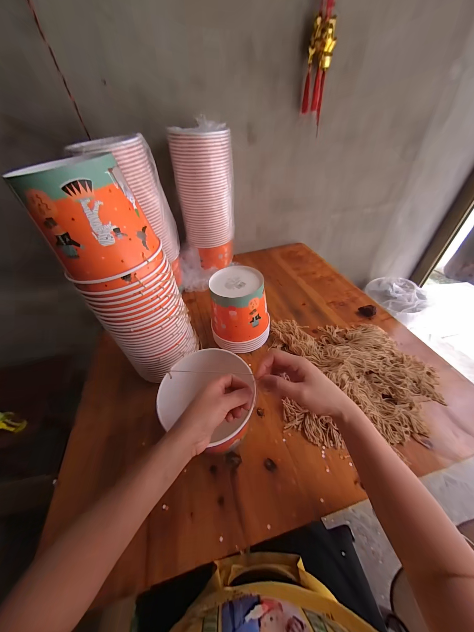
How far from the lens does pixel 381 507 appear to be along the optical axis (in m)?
0.271

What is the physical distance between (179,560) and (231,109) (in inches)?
41.23

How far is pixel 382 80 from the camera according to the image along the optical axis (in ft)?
2.284

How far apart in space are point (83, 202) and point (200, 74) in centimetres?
63.0

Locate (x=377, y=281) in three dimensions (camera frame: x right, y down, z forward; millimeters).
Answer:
(782, -190, 1169)

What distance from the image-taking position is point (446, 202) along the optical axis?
1.057 metres

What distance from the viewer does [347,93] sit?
676 millimetres

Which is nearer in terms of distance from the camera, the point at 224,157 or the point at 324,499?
the point at 324,499

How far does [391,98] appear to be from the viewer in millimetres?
739

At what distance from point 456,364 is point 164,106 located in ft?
6.038

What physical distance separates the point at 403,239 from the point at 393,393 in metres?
1.069

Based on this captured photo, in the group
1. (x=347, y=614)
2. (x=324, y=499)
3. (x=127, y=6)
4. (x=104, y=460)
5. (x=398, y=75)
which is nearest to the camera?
(x=347, y=614)

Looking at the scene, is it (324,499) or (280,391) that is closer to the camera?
(280,391)

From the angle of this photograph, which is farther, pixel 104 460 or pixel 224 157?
pixel 224 157

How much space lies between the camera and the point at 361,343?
1.627 ft

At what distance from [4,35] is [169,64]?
14.71 inches

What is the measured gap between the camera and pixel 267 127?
2.219ft

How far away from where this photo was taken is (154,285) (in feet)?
1.188

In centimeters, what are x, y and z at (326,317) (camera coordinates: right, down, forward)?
(26.1, 0.4, 61.4)

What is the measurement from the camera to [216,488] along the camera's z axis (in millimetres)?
364

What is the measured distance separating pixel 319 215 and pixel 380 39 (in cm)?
49.2

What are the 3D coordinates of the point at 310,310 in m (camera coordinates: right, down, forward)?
(0.225, -0.018, 0.644)

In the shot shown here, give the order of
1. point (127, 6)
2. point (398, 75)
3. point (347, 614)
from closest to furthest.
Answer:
point (347, 614) → point (127, 6) → point (398, 75)
